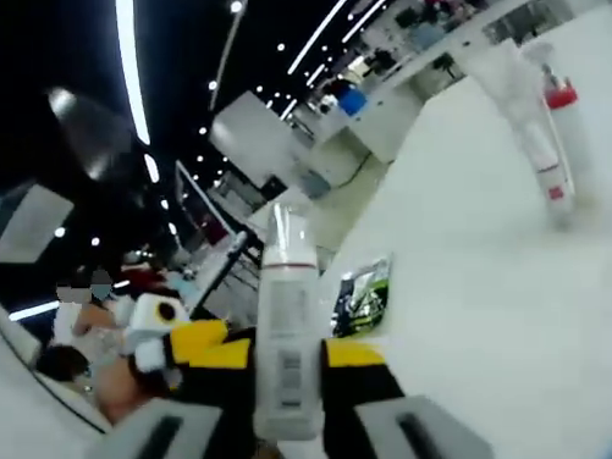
dist point column 363, row 136 to point column 225, row 180? (Unit: metres)
about 3.33m
How far off is point column 229, row 42 from whoever took this picture? (Unit: metres)
about 2.62m
How much deeper does point column 363, row 136 sit in the image than point column 373, row 366? (Unit: metres)
about 2.73m
